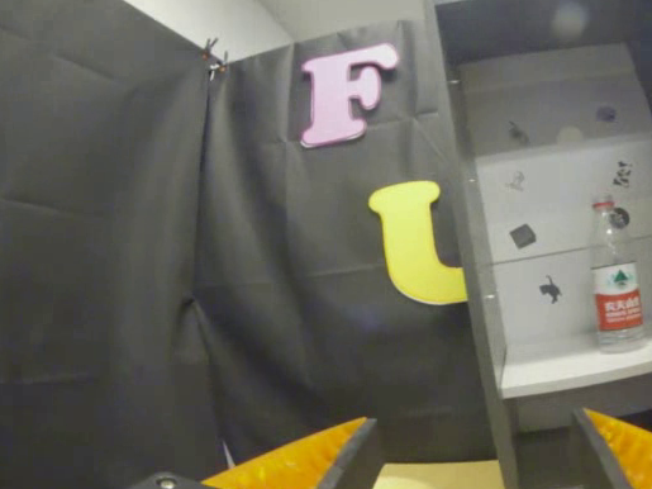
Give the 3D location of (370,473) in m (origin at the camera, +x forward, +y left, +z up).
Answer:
(0.131, -0.008, -0.097)

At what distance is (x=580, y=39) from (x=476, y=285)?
1.866ft

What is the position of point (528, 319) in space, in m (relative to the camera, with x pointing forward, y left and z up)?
(0.581, -0.316, -0.145)

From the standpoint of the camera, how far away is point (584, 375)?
0.335 m

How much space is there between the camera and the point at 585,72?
0.563m

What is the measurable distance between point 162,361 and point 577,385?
788 millimetres

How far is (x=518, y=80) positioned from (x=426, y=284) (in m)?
0.477

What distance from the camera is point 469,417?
2.337ft

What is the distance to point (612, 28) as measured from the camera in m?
0.463

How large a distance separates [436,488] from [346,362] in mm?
343

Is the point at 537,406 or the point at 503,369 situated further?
the point at 537,406

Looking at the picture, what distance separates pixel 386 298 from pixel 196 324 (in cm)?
46.5

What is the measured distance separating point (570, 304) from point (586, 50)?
1.810ft

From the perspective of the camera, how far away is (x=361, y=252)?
2.715 ft

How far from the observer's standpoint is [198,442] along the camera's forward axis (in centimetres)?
79.4

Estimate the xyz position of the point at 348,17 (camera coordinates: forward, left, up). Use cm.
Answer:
(219.7, -1.7, 159.3)

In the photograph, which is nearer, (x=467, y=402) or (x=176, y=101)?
(x=467, y=402)

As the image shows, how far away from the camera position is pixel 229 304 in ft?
3.006

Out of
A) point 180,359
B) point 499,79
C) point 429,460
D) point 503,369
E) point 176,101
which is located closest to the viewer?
point 503,369

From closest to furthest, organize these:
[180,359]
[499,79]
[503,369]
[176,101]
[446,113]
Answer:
[446,113]
[503,369]
[499,79]
[180,359]
[176,101]

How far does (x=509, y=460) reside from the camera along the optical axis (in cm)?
34.7

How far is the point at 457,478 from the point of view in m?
0.660

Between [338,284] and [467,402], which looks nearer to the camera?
[467,402]
